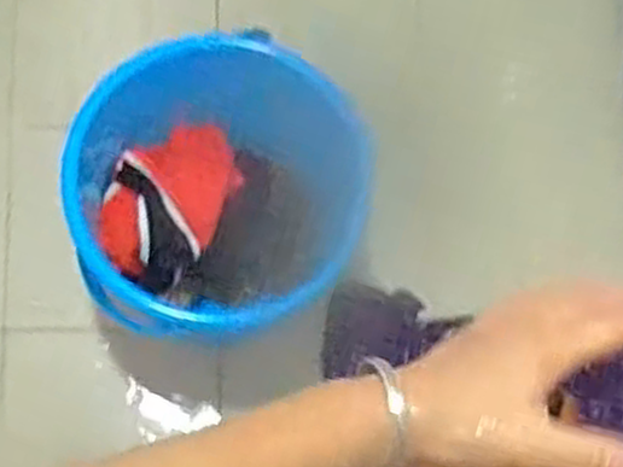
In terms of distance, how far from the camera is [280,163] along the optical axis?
1.11 meters

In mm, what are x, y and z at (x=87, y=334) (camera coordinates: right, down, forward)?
(-288, 129, 1191)

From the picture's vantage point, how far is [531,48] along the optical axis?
1470 millimetres

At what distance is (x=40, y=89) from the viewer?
50.89 inches

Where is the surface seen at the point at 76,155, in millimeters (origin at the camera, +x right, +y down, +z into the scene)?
(-252, -83, 1010)

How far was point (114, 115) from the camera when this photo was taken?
1.03m

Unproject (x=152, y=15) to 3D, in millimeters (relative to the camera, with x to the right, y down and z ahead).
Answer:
(-227, -303, 1364)

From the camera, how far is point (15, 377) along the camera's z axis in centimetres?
117.1

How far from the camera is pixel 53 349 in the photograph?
1.19 metres

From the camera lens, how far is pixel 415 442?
1.252 ft

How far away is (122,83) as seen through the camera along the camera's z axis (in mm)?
1012

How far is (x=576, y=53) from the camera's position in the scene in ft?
4.77

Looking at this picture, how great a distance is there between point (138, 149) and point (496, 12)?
0.64 metres
